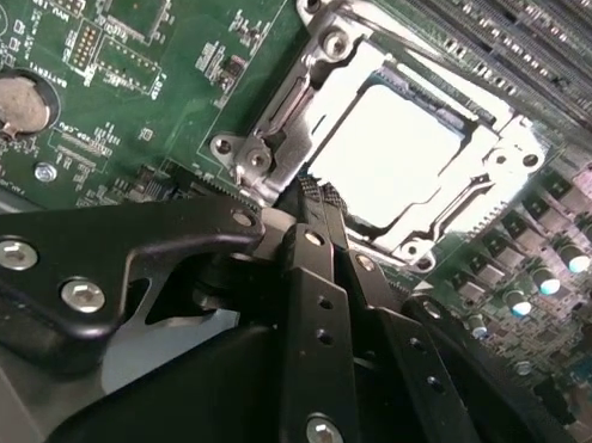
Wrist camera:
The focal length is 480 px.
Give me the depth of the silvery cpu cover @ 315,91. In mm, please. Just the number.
153
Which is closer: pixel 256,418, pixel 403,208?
pixel 256,418
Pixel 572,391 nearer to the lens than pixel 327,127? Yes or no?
No.
